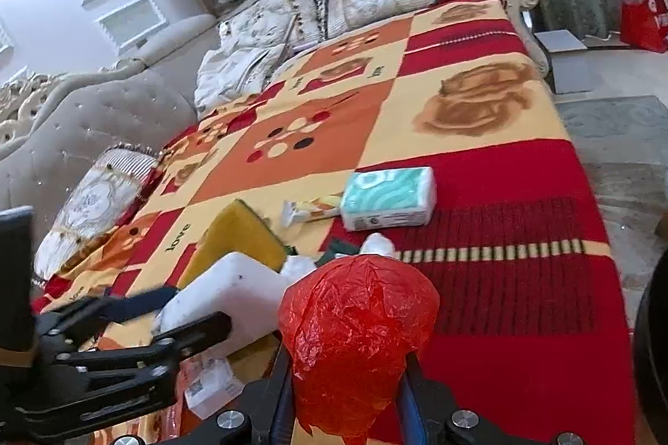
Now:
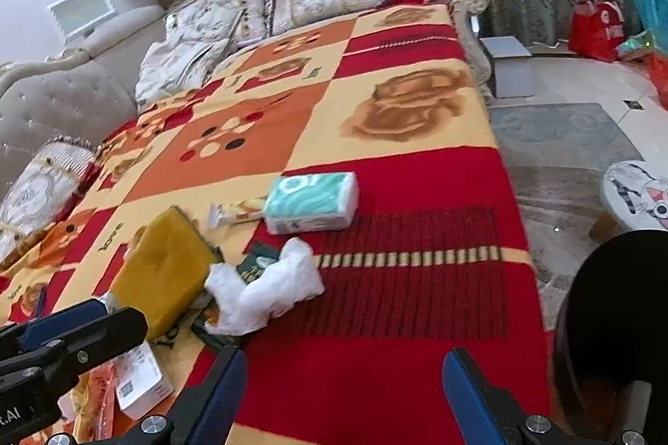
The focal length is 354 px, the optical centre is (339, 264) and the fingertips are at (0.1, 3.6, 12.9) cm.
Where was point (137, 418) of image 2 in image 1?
[207, 416]
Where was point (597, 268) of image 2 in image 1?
out of view
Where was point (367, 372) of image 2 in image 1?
[454, 369]
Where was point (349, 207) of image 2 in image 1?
[429, 201]
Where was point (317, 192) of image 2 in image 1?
[395, 187]
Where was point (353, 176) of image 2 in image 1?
[430, 170]
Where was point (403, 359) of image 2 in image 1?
[491, 356]
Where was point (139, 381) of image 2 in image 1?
[209, 379]
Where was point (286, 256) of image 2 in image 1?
[367, 252]
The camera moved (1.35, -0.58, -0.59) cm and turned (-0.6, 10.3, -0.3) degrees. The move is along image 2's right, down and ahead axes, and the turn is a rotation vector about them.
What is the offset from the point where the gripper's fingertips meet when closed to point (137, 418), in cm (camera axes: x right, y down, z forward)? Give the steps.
Match in image 1: (207, 416)
Lens distortion: too large to triangulate
Depth by eye ≈ 22.1 cm
Right of the camera ≈ -15.5 cm
Down from the camera ≈ 11.9 cm
Offset = (right, down, depth) - fingertips = (-15.5, 11.9, 22.1) - (0.1, 3.6, 12.9) = (-15.6, 8.3, 9.2) cm
Between the fingers? no
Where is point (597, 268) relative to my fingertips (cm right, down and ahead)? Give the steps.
Match in image 1: out of view, so can't triangulate
Depth by eye ≈ 21.7 cm
Right of the camera ≈ 19.7 cm
Down from the camera ≈ 0.3 cm
Offset = (right, down, depth) - fingertips = (19.7, 0.3, 21.7) - (0.1, 3.6, 12.9) = (19.6, -3.3, 8.8) cm
Between the fingers? no
